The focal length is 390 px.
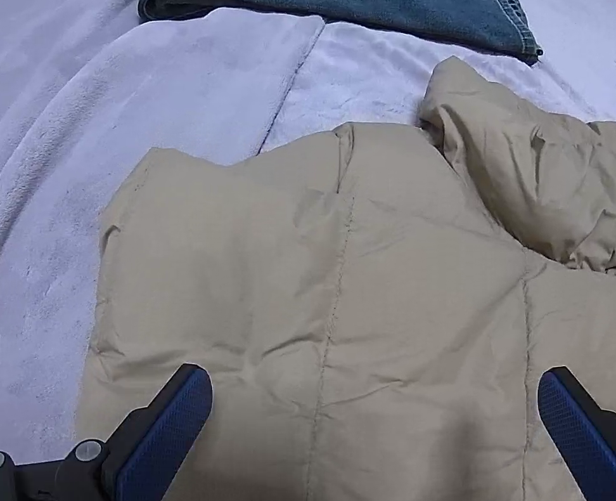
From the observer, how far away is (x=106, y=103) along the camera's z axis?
0.784ft

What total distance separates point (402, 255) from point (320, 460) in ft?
0.324

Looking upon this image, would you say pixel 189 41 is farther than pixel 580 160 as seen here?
Yes

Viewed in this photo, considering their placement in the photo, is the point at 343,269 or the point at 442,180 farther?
the point at 442,180

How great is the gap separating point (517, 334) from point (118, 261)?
0.182 m

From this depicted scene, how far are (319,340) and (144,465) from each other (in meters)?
0.097

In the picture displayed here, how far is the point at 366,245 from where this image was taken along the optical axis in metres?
0.181

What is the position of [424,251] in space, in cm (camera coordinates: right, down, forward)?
(5.6, 0.0, 18.2)

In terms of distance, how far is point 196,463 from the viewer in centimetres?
12.6

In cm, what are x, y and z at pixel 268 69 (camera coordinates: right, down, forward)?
(-3.4, -13.7, 27.8)

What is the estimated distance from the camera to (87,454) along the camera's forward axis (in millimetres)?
70

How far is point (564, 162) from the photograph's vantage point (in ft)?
0.678

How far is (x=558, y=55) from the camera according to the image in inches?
15.55

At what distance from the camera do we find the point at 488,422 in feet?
0.476

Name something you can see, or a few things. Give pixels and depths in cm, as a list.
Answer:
- beige quilted puffer jacket [342,330]: 16.3 cm

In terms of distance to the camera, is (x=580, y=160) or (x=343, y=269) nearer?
(x=343, y=269)

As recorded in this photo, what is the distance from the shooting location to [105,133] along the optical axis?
0.749 feet

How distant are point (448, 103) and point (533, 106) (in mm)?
93
